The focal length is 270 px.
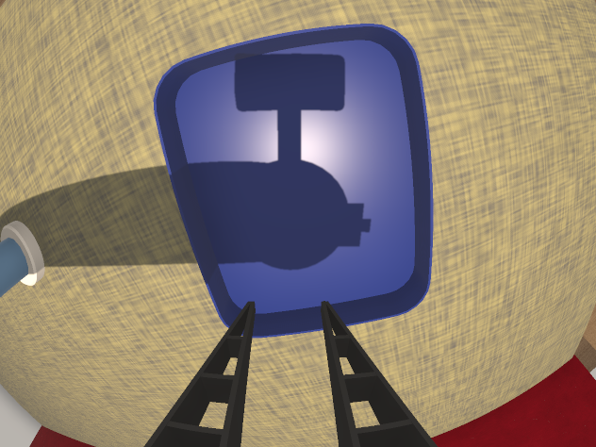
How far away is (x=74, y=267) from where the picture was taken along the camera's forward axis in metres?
0.24

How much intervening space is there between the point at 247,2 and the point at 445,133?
0.622 ft

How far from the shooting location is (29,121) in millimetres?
175

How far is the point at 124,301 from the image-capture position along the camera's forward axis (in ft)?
0.83

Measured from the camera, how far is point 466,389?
325 mm

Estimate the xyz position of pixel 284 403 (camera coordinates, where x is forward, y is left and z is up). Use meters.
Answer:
(0.313, 0.018, -0.247)

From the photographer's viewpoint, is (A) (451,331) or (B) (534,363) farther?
(B) (534,363)

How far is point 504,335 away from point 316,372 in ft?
0.89

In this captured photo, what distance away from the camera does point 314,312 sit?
238mm

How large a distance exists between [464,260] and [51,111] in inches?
17.67

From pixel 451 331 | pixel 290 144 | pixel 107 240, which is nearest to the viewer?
pixel 290 144

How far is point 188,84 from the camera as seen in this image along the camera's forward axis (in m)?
0.17

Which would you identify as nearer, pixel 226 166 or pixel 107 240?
pixel 226 166

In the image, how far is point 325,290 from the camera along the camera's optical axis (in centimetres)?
23.9

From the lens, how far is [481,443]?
0.32m

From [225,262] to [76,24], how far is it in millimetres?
285

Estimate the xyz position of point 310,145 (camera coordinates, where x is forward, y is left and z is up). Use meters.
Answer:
(0.194, -0.009, 0.058)

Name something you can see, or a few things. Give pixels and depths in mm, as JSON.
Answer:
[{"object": "tray", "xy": [304, 174], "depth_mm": 202}]
